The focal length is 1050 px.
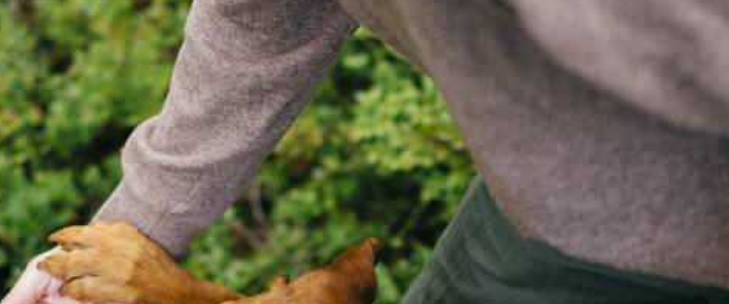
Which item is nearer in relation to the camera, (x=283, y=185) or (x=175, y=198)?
(x=175, y=198)

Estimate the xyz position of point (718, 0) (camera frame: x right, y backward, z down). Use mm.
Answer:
(354, -1110, -152)

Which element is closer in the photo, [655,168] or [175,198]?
[655,168]

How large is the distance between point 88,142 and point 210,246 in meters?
0.59

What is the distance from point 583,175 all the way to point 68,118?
7.48ft

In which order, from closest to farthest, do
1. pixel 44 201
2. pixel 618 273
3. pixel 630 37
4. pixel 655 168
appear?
pixel 630 37, pixel 655 168, pixel 618 273, pixel 44 201

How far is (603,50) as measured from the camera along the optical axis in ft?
3.66

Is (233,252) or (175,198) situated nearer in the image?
(175,198)

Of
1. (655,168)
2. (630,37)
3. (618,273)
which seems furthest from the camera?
(618,273)

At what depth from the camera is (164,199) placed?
211 centimetres

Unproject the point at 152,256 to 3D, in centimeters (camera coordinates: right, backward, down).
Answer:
(-45, -220, 22)

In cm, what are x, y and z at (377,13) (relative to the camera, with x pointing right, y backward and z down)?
(2, -139, -18)

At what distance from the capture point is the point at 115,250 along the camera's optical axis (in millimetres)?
2170

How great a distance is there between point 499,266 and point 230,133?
0.56 meters

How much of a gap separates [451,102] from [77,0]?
7.97 ft

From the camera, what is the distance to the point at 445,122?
10.4ft

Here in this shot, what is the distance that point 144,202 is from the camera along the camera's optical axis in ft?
6.99

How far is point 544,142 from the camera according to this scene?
132 cm

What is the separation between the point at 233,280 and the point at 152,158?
112cm

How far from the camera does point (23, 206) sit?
3.09 m

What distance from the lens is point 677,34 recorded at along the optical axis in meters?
1.12

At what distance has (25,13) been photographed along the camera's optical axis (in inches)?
143

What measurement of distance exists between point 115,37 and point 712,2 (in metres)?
2.61
